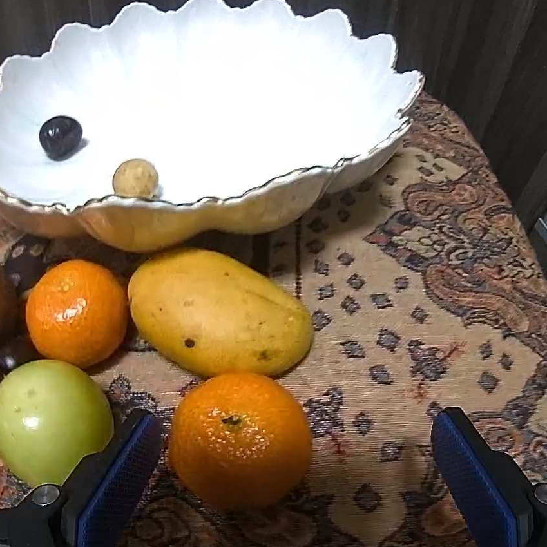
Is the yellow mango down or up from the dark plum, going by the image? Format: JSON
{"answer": "down"}

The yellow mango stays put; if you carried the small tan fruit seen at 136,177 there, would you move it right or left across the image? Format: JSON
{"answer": "right"}

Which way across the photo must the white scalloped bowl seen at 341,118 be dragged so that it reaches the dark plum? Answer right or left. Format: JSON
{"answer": "left"}

